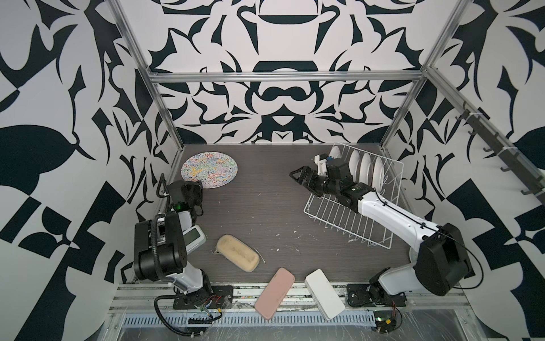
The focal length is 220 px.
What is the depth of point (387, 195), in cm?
95.1
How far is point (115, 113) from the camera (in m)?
0.773
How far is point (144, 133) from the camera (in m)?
0.949
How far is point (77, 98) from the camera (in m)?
0.612
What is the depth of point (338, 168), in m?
0.635
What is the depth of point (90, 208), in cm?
66.3
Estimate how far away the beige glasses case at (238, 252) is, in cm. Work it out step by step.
Opposite edges: (217, 240), (259, 265)
Actual size: about 18.6 cm
Apparent size = sqrt((259 - 217)^2 + (265 - 240)^2) = 49 px
Distance from the camera = focal length * actual size / apparent size = 220 * 18.6 / 49 = 83.5 cm
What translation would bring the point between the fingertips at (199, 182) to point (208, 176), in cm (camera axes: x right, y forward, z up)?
3.1, 3.6, 2.4
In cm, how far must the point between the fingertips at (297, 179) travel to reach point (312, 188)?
10.5
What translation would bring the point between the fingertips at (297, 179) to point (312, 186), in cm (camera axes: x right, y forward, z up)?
4.2, -9.5, -2.1
